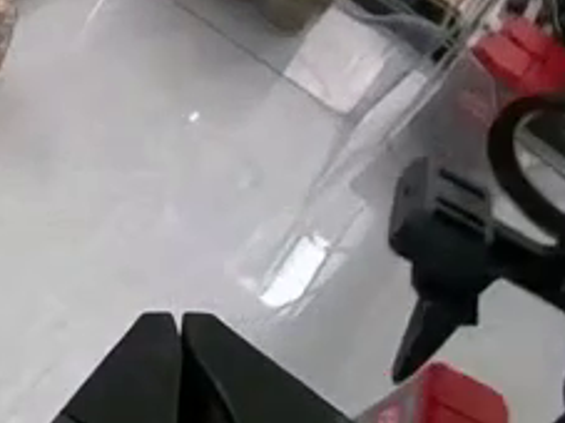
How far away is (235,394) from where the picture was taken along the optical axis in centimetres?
8.0

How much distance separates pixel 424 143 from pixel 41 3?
0.297 m

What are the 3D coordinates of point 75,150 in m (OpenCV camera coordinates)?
(-0.130, -0.039, 0.497)

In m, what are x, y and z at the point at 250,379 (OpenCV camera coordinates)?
(-0.004, 0.017, 0.083)

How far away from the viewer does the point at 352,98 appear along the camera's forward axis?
662 millimetres

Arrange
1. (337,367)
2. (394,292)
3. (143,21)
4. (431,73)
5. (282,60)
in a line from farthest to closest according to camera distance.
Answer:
(431,73)
(282,60)
(143,21)
(394,292)
(337,367)

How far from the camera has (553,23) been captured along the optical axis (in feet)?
2.496

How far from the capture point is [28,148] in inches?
18.88

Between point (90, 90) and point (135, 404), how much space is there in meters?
0.485

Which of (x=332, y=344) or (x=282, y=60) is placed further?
(x=282, y=60)

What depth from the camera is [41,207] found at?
18.02 inches

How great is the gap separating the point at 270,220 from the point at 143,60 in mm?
150

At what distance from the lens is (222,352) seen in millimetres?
91

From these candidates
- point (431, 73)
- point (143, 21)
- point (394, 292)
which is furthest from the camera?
point (431, 73)

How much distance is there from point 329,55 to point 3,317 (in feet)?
1.245

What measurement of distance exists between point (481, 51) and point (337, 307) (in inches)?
9.13

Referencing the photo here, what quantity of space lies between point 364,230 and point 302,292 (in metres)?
0.085

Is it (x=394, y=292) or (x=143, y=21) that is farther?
(x=143, y=21)

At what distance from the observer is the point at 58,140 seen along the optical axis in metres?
0.494

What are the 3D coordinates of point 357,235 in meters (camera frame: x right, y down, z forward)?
(0.048, 0.016, 0.574)

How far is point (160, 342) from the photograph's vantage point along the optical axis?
0.093 metres

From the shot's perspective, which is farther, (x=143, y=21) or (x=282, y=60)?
(x=282, y=60)

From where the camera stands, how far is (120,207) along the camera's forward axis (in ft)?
1.597
